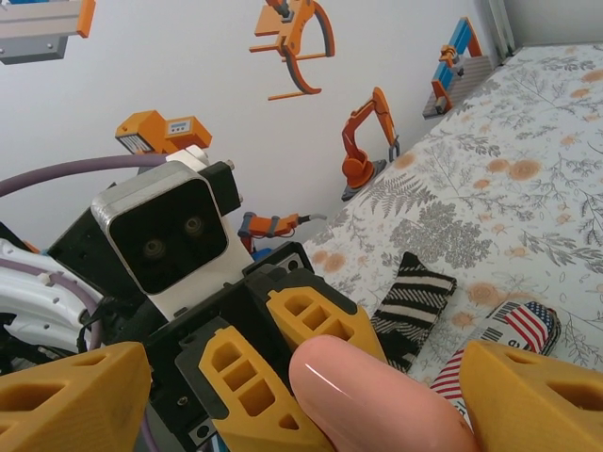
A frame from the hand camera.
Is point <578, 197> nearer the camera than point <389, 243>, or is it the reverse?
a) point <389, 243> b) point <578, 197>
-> b) point <578, 197>
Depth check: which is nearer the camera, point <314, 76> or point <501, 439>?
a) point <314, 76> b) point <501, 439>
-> b) point <501, 439>
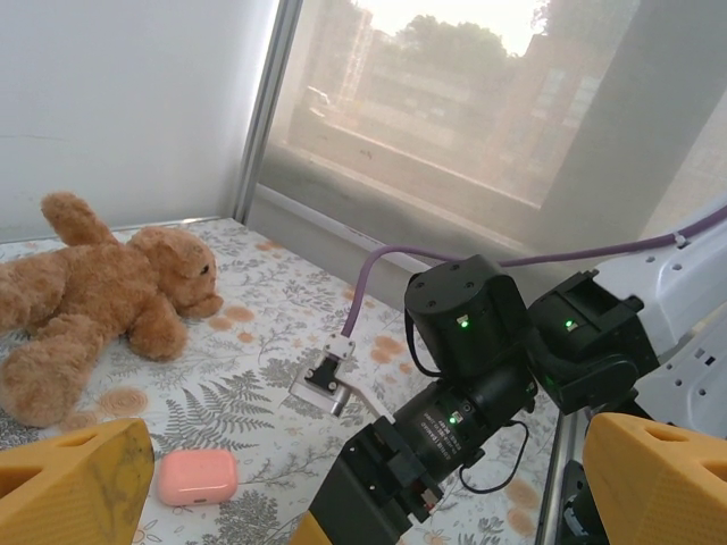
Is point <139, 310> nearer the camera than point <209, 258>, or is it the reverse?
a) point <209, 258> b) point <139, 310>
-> b) point <139, 310>
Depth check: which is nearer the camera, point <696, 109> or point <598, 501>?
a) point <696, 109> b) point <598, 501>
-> b) point <598, 501>
